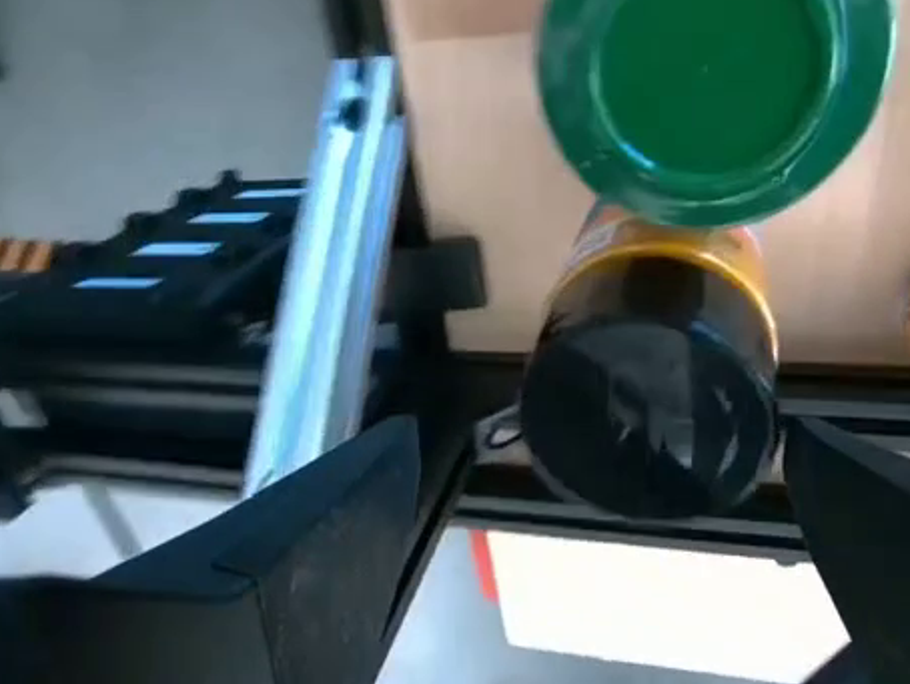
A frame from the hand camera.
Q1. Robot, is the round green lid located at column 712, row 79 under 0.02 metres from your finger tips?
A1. No

